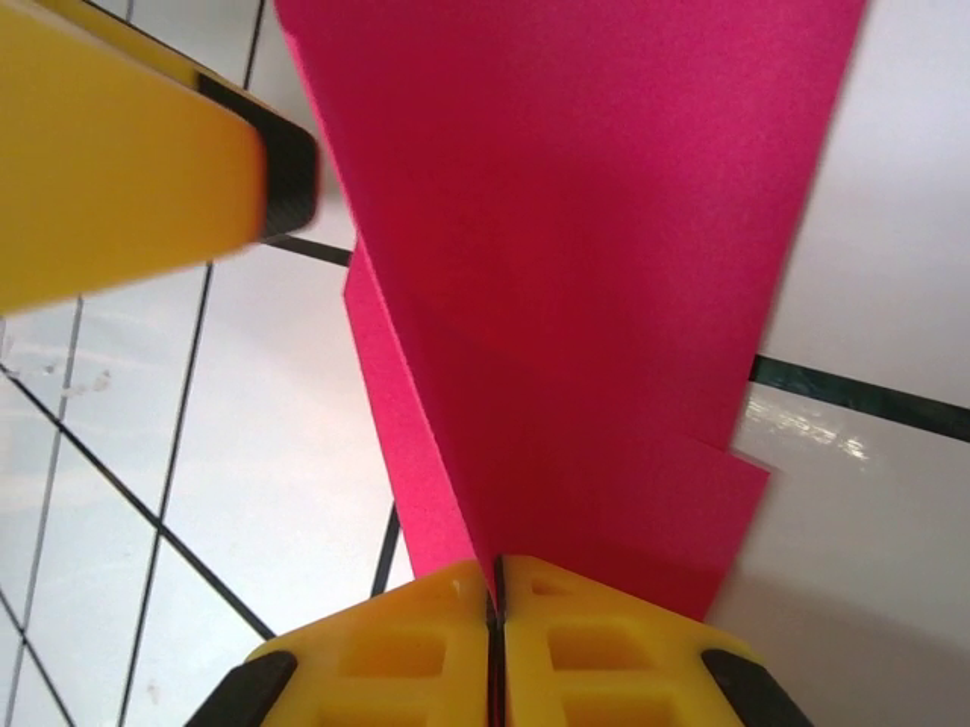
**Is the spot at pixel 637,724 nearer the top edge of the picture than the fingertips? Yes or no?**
no

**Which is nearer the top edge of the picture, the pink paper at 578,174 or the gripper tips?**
the pink paper at 578,174

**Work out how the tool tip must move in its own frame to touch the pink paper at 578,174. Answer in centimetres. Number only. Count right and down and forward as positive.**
1.4, -5.7, 3.7

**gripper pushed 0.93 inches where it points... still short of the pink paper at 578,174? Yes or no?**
yes

